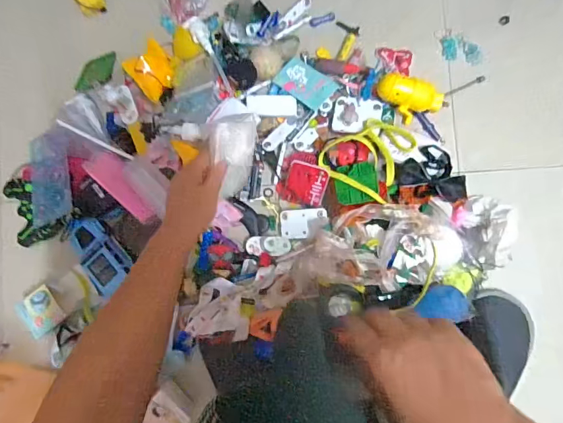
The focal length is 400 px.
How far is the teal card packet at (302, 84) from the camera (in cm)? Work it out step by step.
Opposite edges: (283, 66), (329, 100)
Actual size: about 9.4 cm
Size in pixels = sqrt((329 - 283)^2 + (100 - 66)^2) = 57 px
Depth = focal length * actual size / size in pixels = 400 * 9.4 / 57 = 66.0 cm
